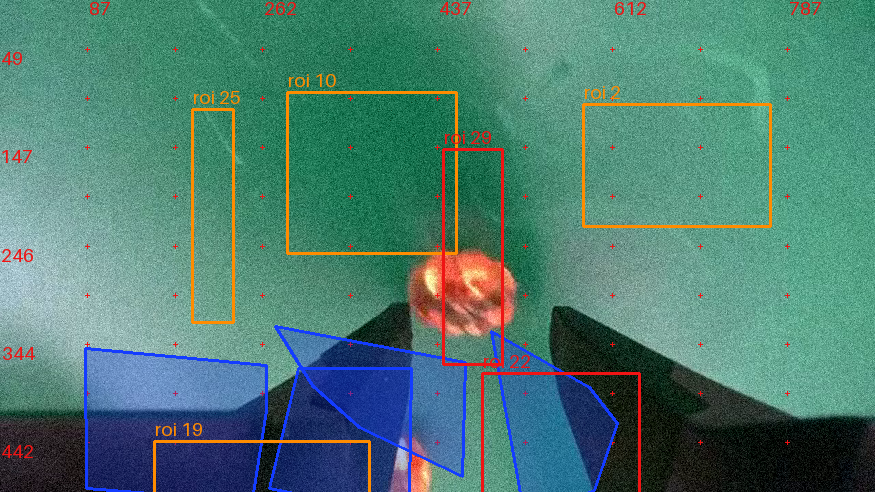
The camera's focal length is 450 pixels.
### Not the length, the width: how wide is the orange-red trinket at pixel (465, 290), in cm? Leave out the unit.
2.6

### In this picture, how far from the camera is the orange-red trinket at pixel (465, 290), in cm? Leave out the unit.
10.6

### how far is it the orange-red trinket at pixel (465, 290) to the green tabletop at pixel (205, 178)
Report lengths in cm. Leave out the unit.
6.4

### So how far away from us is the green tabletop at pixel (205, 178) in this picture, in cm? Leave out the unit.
9.8

